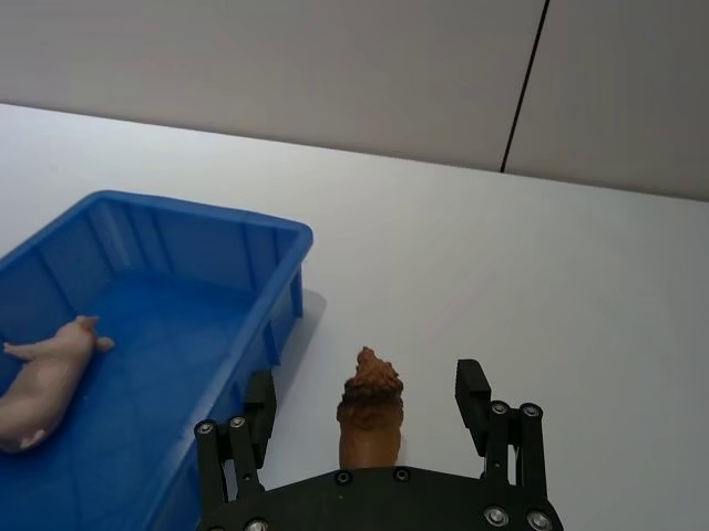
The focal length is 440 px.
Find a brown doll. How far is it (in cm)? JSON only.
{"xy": [372, 414], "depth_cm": 21.1}
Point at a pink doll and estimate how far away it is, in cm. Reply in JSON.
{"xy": [43, 376], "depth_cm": 25.7}
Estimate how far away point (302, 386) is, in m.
0.291
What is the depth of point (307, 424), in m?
0.271
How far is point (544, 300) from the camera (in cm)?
35.5
